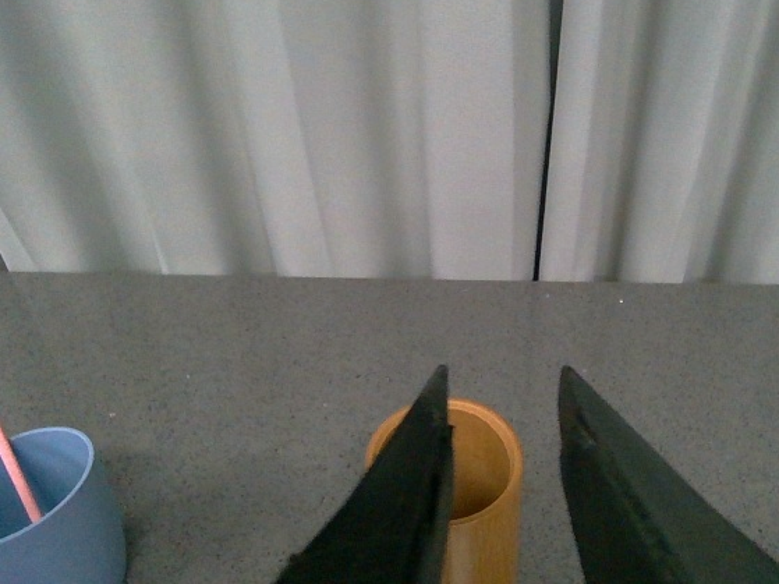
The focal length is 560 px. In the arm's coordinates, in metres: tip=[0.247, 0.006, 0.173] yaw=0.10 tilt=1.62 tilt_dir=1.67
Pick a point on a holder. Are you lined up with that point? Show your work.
Holder: at (481, 464)
Spot straight below the gripper: below the image
Offset right in the image ≈ 0.006 m
Offset up in the image ≈ 0.152 m
Image right, in the arm's axes = (cos(yaw), sin(yaw)) = (cos(0.10), sin(0.10)) = (0.995, 0.100)
Image up, in the arm's axes = (-sin(yaw), cos(yaw)) = (-0.100, 0.995)
Move = offset right * image right + offset up * image up = 0.006 * (0.995, 0.100) + 0.152 * (-0.100, 0.995) = (-0.009, 0.152) m
Goal = tip + move = (0.247, 0.006) + (-0.009, 0.152) = (0.238, 0.158) m
Distance to move = sqrt((-0.009)^2 + 0.152^2) = 0.152 m
Lined up (within 0.02 m)? 0.152 >= 0.02, so no
